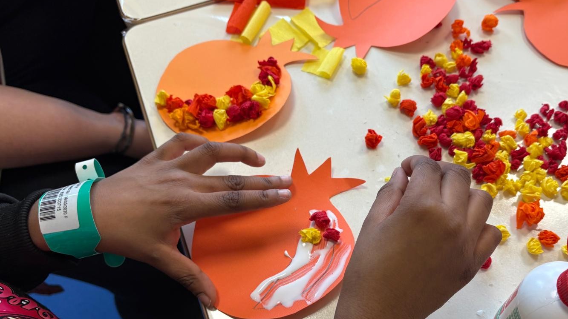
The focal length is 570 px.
Comparing how far the spot at (563, 49) and the green hospital wristband are from the camera, the nearer is the green hospital wristband.
Comparing how far the spot at (453, 12) and the white glue bottle at (554, 311) are from the camera, the nearer is the white glue bottle at (554, 311).
Seen from the camera, the spot at (511, 171) lies at a depth of 475mm.
The spot at (265, 293) lies at roughly 428mm from the camera.
The direct distance between the spot at (511, 171) and the green hospital wristband at (73, 217) works out to 349mm.
Measured in 3D, the distance from the spot at (453, 12) to the white glue bottle at (554, 311) is 345mm.
